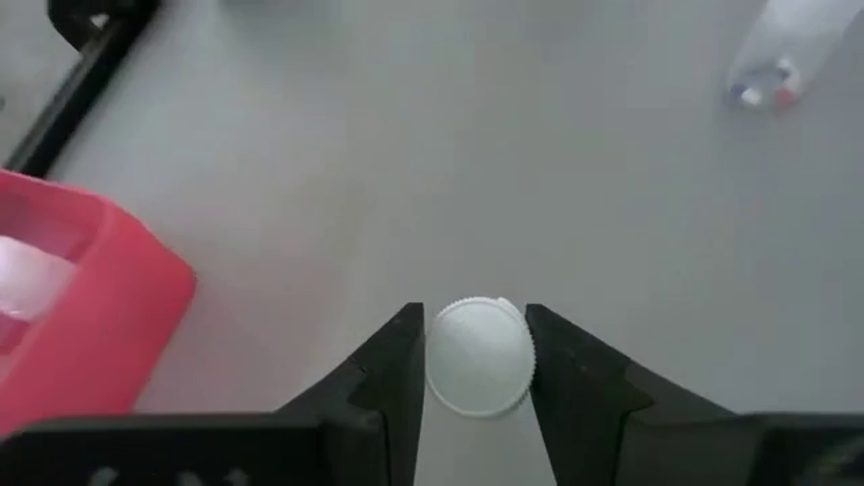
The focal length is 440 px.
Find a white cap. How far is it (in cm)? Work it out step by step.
Pixel: (478, 354)
Opposite edges: (480, 297), (480, 417)
Apparent size = 417 − 297 = 120 px
Physical size ≈ 2.5 cm
Distance from the camera = focal length × physical size / apparent size = 440 × 2.5 / 120 = 9.2 cm
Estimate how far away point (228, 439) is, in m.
0.035
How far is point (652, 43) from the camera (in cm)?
24.5
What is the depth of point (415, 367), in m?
0.085
